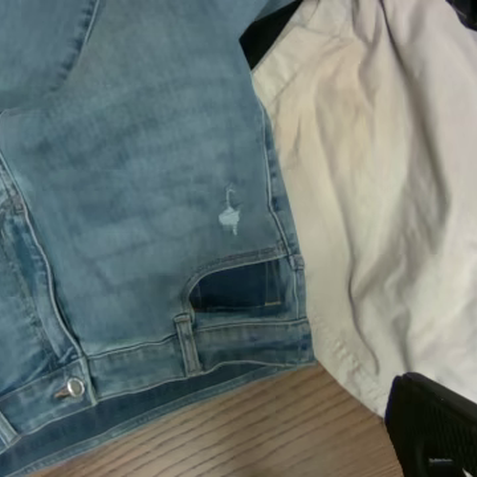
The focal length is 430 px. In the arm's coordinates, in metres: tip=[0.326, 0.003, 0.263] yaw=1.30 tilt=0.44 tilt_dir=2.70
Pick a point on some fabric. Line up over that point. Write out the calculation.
Fabric: at (448, 170)
Going straight down, the gripper lands at: (164, 280)
Gap right in the image ≈ 0.213 m
Gap up in the image ≈ 0.087 m
Image right, in the arm's axes = (cos(yaw), sin(yaw)) = (cos(1.30), sin(1.30)) = (0.267, 0.964)
Image up, in the arm's axes = (-sin(yaw), cos(yaw)) = (-0.964, 0.267)
Move = gap right × image right + gap up × image up = 0.213 × (0.267, 0.964) + 0.087 × (-0.964, 0.267) = (-0.027, 0.229) m
Goal = tip + move = (0.326, 0.003) + (-0.027, 0.229) = (0.299, 0.232) m
Length of the move = √((-0.027)² + 0.229²) = 0.231 m
Already lined up (within 0.02 m)? 0.231 ≥ 0.02, so no
